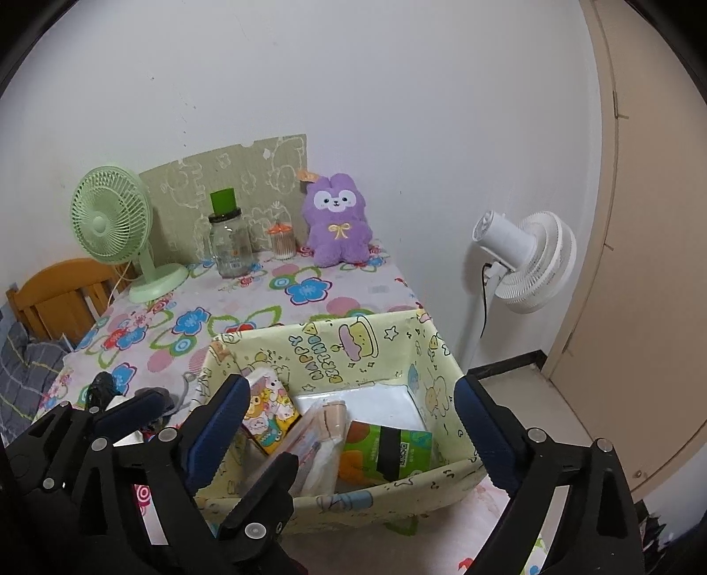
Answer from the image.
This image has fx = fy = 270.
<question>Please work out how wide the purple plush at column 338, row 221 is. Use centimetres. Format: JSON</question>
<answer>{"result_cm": 12.9}</answer>
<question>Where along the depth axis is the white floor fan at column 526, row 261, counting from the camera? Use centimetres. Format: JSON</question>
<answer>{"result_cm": 57.0}</answer>
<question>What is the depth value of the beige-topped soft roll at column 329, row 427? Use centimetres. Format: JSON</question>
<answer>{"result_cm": 19.8}</answer>
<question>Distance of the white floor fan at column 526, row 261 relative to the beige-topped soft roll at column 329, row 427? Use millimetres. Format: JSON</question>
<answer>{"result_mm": 618}</answer>
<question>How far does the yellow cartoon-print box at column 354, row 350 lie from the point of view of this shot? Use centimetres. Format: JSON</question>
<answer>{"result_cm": 24.6}</answer>
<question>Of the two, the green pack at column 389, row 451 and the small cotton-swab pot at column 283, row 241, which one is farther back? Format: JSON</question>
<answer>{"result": "small cotton-swab pot"}</answer>
